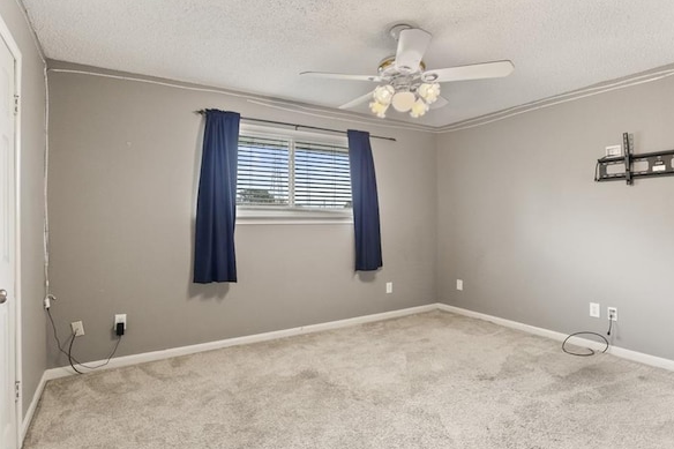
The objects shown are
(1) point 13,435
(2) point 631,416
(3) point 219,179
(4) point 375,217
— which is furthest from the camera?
(4) point 375,217

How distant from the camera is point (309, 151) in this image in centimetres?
413

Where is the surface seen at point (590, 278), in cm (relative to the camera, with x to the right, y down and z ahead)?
(227, 49, 358)

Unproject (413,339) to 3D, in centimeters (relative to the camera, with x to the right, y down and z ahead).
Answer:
(73, 110, 377)

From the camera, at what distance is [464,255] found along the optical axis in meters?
4.73

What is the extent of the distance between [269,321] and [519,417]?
2274 mm

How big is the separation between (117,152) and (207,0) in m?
1.53

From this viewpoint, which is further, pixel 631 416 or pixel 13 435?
pixel 631 416

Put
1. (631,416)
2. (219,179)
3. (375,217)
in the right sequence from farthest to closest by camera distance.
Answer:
(375,217) → (219,179) → (631,416)

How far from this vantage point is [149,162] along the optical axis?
10.5 ft

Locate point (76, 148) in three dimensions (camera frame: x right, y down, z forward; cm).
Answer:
(-195, -57, 293)

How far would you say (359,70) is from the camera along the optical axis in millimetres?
3136

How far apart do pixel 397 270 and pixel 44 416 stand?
347cm

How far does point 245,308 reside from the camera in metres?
3.65

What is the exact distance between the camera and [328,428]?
7.09ft

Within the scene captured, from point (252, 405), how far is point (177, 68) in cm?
253

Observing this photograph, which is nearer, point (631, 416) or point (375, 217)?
point (631, 416)

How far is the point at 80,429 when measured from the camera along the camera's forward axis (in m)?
2.11

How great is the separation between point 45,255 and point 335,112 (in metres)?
2.88

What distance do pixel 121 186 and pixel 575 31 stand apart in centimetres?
338

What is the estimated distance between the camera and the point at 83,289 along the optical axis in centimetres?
295

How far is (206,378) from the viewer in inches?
112

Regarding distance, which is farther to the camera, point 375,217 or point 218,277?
point 375,217
